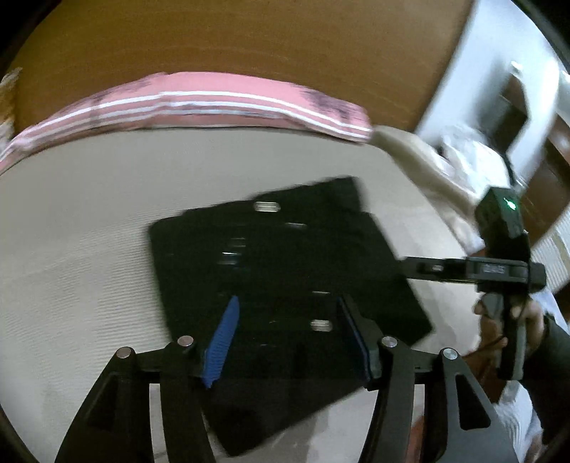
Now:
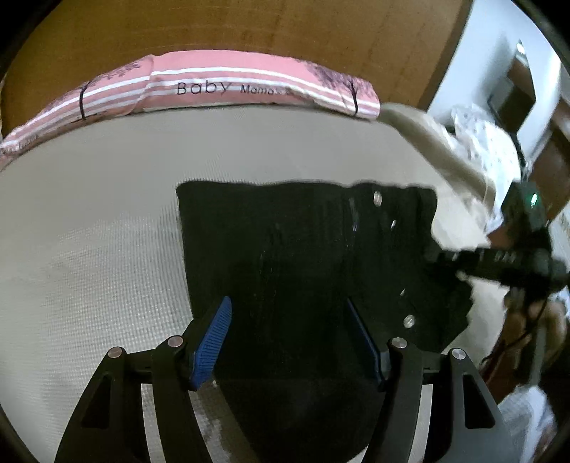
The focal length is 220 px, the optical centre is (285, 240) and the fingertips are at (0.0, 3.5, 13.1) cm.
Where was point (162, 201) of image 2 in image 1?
[163, 211]
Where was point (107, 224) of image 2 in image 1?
[110, 230]
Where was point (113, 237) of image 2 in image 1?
[114, 242]
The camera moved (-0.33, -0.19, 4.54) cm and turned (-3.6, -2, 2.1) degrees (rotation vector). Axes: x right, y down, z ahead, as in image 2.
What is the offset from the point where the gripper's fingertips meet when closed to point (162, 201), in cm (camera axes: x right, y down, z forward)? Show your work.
In image 1: (163, 211)
Lens distortion: too large to triangulate
Depth ≈ 19.3 cm
Right of the camera ≈ -12.4 cm
Down from the camera ≈ -4.0 cm
From the fingertips = (right, down, depth) - fingertips = (-12.4, -4.0, 19.3) - (0.0, 3.5, 13.1) = (-12.4, -7.5, 6.2) cm
Between the fingers? no
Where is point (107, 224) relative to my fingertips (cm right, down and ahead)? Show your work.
In image 1: (110, 230)
Lens distortion: too large to triangulate
Depth ≈ 16.0 cm
Right of the camera ≈ -17.3 cm
Down from the camera ≈ -1.5 cm
From the fingertips = (right, down, depth) - fingertips = (-17.3, -1.5, 16.0) - (0.0, 3.5, 13.1) = (-17.3, -5.0, 2.9) cm
Between the fingers? no
